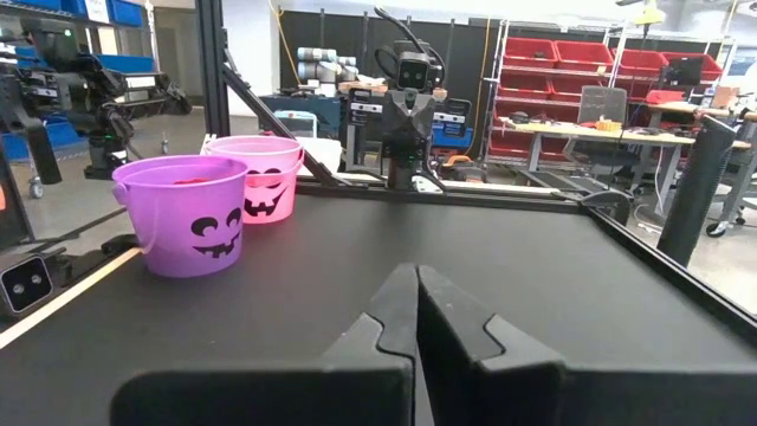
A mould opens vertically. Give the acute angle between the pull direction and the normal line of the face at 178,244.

84°

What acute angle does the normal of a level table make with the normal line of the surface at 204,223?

84°

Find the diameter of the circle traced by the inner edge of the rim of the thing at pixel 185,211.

136 millimetres

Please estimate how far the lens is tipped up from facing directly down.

69°

